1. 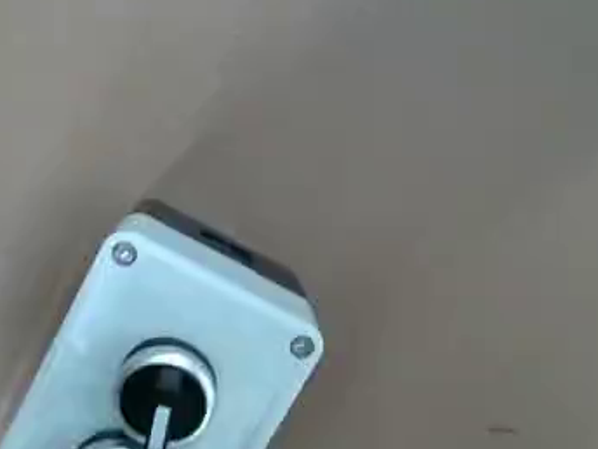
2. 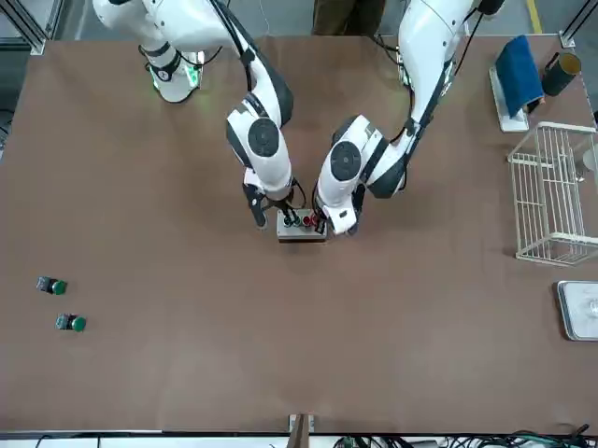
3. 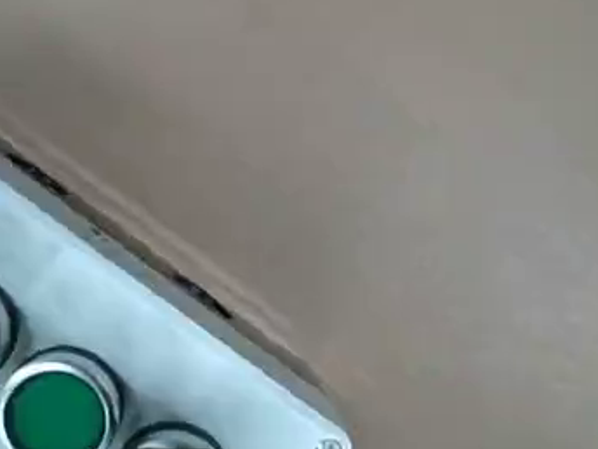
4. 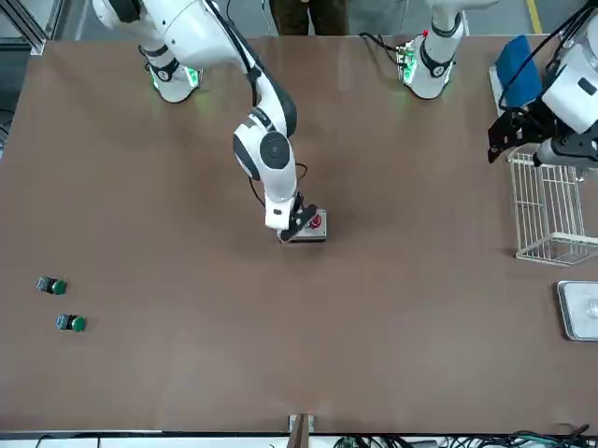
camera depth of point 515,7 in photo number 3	0.236m
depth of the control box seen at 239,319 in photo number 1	0.191m
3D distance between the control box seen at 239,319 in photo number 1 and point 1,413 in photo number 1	0.132m
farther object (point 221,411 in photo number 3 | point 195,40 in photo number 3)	point 195,40 in photo number 3
